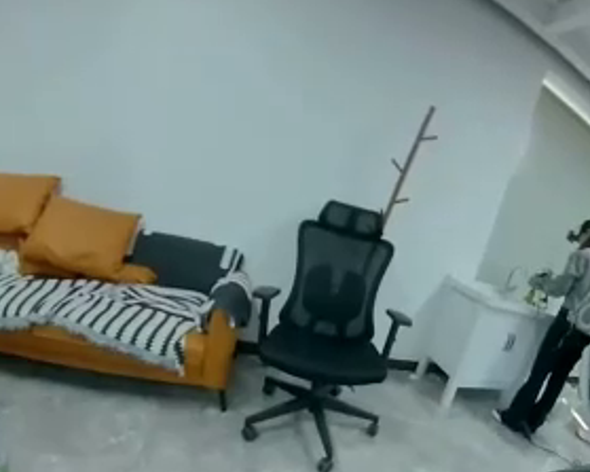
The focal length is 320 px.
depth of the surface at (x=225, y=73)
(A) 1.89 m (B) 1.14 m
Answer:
A
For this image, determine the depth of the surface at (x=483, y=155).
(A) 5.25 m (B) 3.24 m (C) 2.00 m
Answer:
C
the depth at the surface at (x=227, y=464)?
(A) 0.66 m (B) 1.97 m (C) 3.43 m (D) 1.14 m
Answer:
D
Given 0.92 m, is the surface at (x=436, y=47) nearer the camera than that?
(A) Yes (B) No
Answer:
B
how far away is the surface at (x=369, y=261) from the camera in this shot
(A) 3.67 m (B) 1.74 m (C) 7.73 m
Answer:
B
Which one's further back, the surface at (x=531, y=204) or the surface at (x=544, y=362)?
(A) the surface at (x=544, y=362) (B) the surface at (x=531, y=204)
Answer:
B
